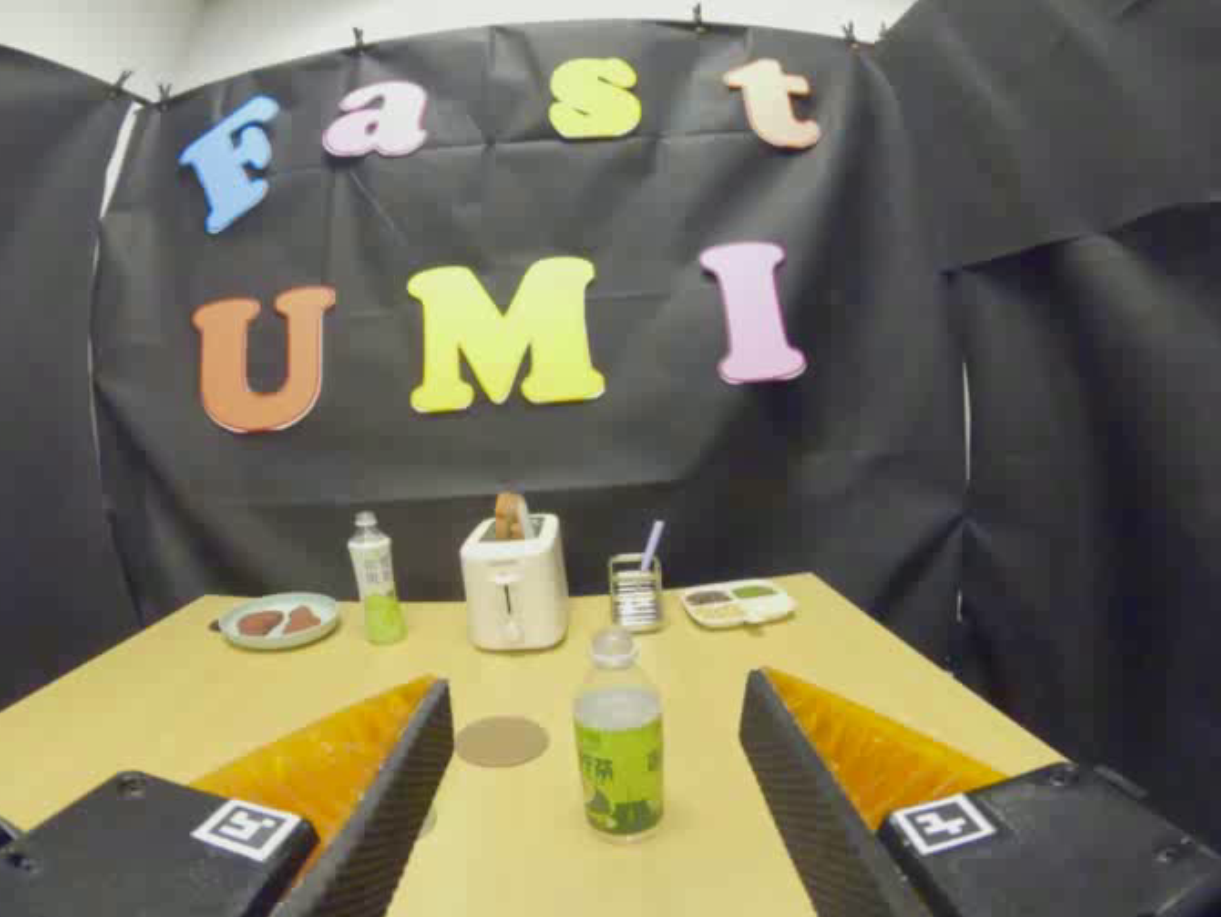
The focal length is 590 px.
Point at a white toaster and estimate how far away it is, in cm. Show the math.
Location: (514, 569)
Opposite edges: (466, 591), (565, 577)
Size in pixels = sqrt((565 - 466)**2 + (591 - 577)**2) = 100 px
Physical size ~ 13.1 cm
Depth = focal length * physical size / size in pixels = 590 * 13.1 / 100 = 77.3 cm
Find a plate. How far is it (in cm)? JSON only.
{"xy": [279, 602], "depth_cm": 87.3}
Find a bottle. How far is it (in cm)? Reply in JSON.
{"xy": [620, 706], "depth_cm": 33.9}
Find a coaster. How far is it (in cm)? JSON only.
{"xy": [498, 742], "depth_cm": 50.6}
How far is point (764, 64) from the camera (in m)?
1.017
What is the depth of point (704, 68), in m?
1.029
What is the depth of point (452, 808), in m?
0.392
